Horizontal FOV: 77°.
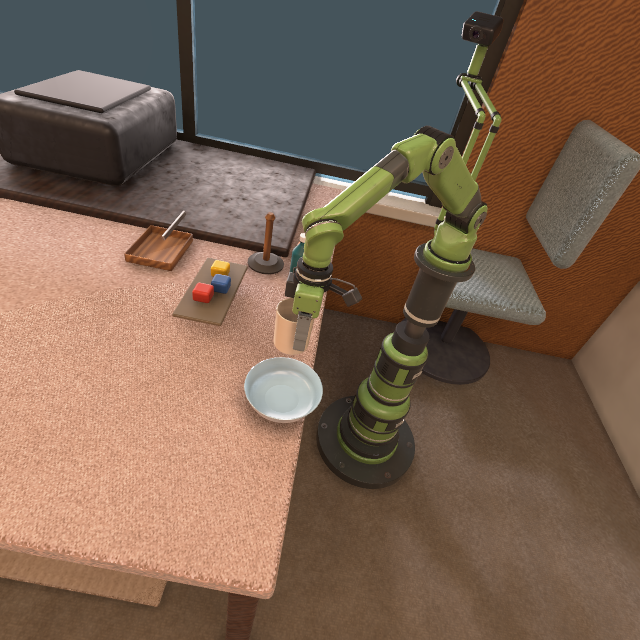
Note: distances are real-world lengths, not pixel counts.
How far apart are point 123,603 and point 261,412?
0.872 meters

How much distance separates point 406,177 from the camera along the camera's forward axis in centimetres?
70.8

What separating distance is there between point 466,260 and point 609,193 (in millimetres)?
695

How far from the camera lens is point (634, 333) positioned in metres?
1.964

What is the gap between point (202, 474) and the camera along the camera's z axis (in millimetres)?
758

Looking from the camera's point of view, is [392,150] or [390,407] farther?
[390,407]

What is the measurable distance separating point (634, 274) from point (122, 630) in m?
2.527

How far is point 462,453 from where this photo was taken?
5.809ft

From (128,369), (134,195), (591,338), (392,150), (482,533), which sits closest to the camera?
(392,150)

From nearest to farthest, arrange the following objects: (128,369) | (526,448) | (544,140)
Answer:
(128,369), (544,140), (526,448)

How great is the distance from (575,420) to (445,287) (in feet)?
4.741

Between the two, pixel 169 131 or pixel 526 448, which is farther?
pixel 526 448

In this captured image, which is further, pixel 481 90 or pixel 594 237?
pixel 594 237

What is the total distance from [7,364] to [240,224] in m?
0.790

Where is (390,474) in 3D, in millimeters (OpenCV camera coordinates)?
(278, 609, 1584)

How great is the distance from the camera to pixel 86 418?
0.802m

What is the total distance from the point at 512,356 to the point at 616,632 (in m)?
1.287

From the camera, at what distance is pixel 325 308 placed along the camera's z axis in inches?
92.57

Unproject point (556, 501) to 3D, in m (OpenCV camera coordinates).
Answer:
(0.984, 0.756, 1.674)

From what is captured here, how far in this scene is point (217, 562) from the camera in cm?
65.5

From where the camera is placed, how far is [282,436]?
846 mm

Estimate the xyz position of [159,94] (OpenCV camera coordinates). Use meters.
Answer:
(-0.646, -0.907, 1.617)

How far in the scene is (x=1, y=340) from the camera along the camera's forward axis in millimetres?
906
